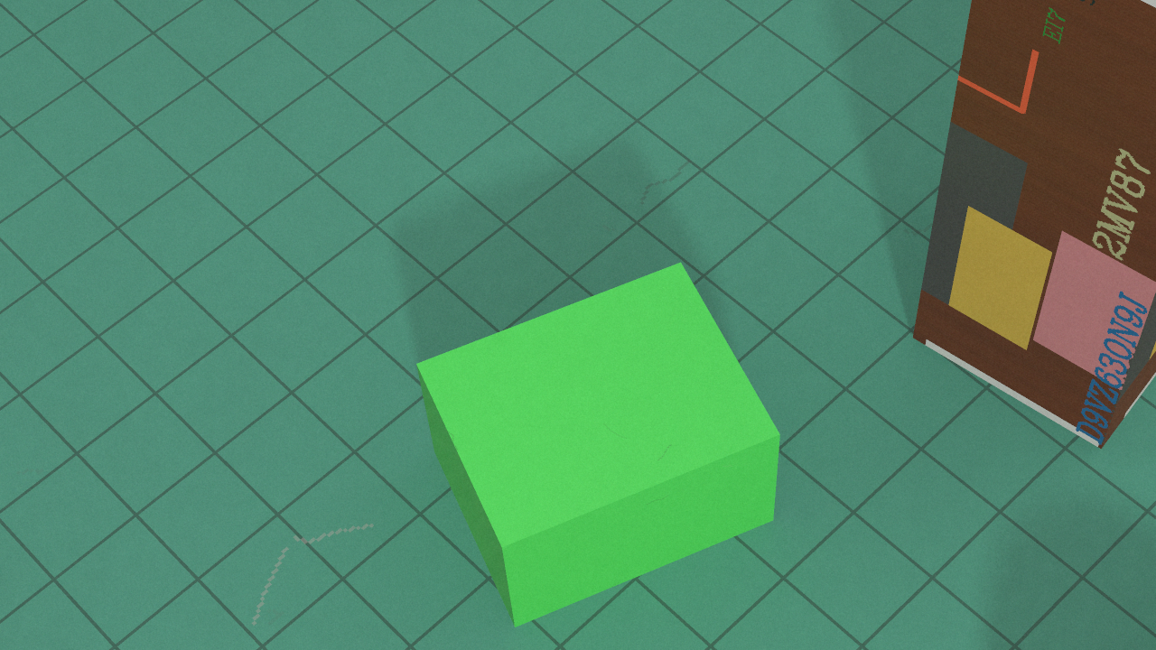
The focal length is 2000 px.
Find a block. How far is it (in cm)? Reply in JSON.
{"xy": [601, 441], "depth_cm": 29.3}
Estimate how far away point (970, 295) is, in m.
0.311
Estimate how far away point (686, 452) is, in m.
0.291
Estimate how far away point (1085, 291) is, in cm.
29.1
